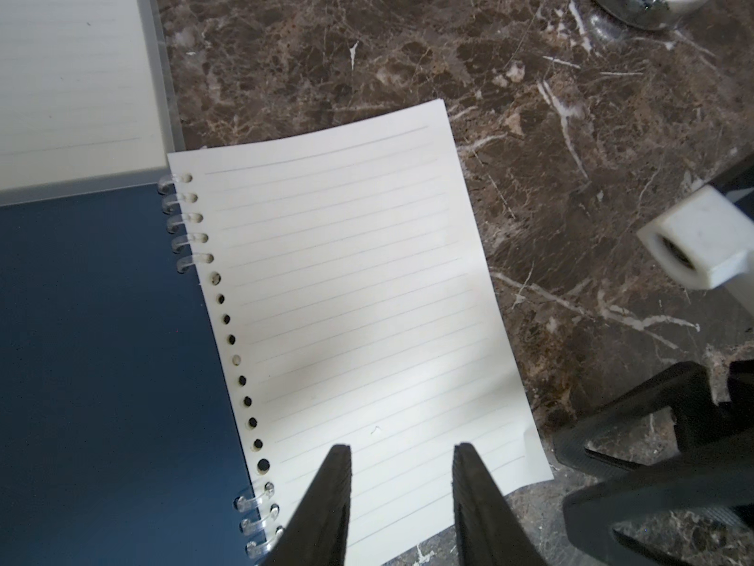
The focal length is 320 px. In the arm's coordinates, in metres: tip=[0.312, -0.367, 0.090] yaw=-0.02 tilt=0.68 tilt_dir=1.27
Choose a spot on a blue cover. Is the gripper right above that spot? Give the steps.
Blue cover: at (101, 472)
Spot straight below the gripper: (370, 411)
Gap right in the picture ≈ -0.119 m
Gap up in the picture ≈ -0.020 m
Picture right, in the arm's axes = (cos(yaw), sin(yaw)) = (cos(-0.02), sin(-0.02)) = (1.000, -0.020)
Picture up, in the arm's axes = (-sin(yaw), cos(yaw)) = (0.020, 1.000)
Move = gap right · picture right + gap up · picture up = -0.119 · (1.000, -0.020) + (-0.020) · (0.020, 1.000) = (-0.119, -0.018) m
Goal = tip + move = (0.312, -0.367) + (-0.119, -0.018) = (0.193, -0.385) m
Length of the move = √((-0.119)² + (-0.018)²) = 0.120 m
Lined up (within 0.02 m)? 0.120 ≥ 0.02, so no
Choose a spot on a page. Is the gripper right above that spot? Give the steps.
Page: at (358, 327)
Spot straight below the gripper: (370, 411)
Gap right in the picture ≈ -0.007 m
Gap up in the picture ≈ 0.041 m
Picture right, in the arm's axes = (cos(yaw), sin(yaw)) = (cos(-0.02), sin(-0.02)) = (1.000, -0.020)
Picture up, in the arm's axes = (-sin(yaw), cos(yaw)) = (0.020, 1.000)
Move = gap right · picture right + gap up · picture up = -0.007 · (1.000, -0.020) + 0.041 · (0.020, 1.000) = (-0.006, 0.041) m
Goal = tip + move = (0.312, -0.367) + (-0.006, 0.041) = (0.306, -0.326) m
Length of the move = √((-0.006)² + 0.041²) = 0.041 m
Lined up (within 0.02 m)? 0.041 ≥ 0.02, so no
